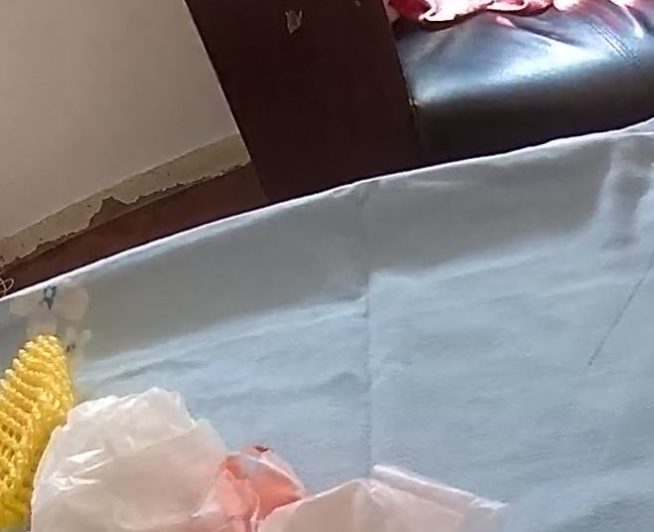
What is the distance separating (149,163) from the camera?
143.6cm

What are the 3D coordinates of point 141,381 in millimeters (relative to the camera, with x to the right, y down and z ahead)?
(-72, 42, 227)

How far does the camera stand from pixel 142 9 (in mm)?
1185

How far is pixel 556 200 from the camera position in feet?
0.75

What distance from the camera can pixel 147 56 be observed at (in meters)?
1.26

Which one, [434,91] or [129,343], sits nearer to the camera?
[129,343]

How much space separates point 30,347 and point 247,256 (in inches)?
3.87

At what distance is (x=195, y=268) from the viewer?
25.2 cm

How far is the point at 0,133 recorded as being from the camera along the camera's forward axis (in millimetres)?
1293

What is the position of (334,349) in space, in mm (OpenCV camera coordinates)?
(3, 29, 210)

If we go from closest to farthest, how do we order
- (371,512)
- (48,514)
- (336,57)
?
(371,512), (48,514), (336,57)

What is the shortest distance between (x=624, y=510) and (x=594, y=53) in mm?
651

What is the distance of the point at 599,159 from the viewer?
0.755 feet

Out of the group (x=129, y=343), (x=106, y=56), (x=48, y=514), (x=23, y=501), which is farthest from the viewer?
(x=106, y=56)

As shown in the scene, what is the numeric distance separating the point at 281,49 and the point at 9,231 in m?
1.18

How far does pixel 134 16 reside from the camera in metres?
1.19

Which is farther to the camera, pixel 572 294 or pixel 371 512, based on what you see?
pixel 572 294

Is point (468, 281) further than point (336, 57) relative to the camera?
No

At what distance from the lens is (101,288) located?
262mm

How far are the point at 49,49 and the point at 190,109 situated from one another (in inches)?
14.18

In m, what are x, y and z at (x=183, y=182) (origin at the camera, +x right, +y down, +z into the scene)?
(-0.347, -0.215, 1.471)

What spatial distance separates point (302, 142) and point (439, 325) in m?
0.48

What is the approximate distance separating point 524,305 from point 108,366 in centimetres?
16.4
